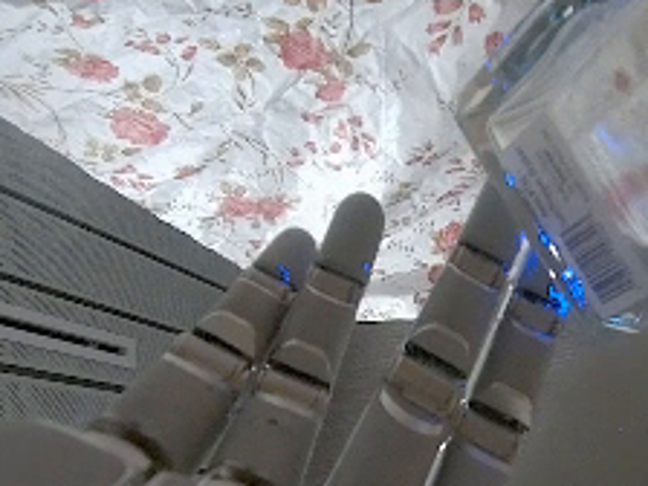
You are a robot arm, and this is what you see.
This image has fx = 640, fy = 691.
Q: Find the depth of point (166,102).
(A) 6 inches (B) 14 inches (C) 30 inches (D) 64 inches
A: C
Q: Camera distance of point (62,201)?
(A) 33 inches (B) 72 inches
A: B
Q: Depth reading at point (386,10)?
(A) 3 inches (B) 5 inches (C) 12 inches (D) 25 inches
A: D
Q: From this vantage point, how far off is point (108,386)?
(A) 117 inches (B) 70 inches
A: B
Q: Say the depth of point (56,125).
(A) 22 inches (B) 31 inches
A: B
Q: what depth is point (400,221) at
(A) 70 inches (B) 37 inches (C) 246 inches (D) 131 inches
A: B
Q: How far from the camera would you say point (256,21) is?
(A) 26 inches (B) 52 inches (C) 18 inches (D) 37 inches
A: A
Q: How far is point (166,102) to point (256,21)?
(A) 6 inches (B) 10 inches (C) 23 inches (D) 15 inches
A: A
